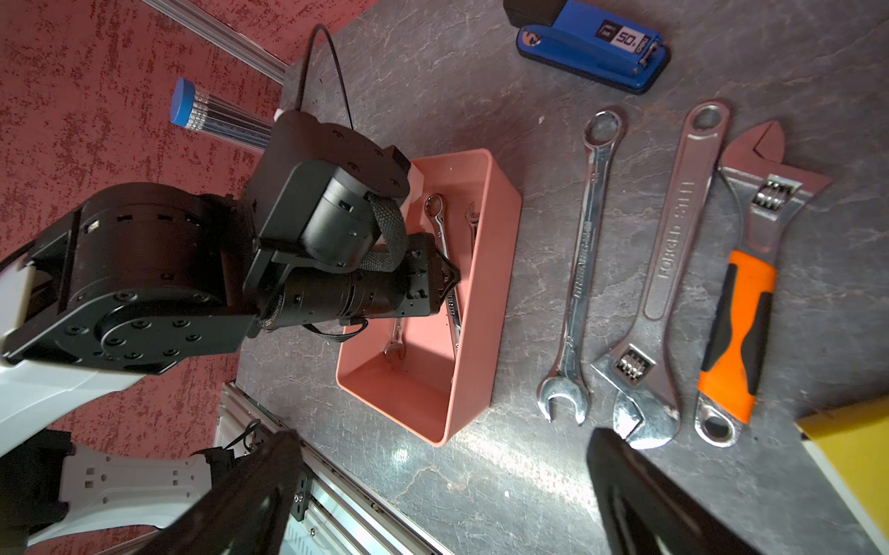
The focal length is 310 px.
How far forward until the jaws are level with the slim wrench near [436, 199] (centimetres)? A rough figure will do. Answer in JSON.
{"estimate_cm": 32}
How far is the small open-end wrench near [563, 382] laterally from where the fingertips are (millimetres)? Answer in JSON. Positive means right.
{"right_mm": 108}
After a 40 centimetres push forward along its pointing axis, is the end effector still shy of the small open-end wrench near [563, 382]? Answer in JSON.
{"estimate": false}
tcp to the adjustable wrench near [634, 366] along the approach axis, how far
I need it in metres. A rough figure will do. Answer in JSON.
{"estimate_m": 0.12}
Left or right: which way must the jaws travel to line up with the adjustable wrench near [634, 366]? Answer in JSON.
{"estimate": "right"}
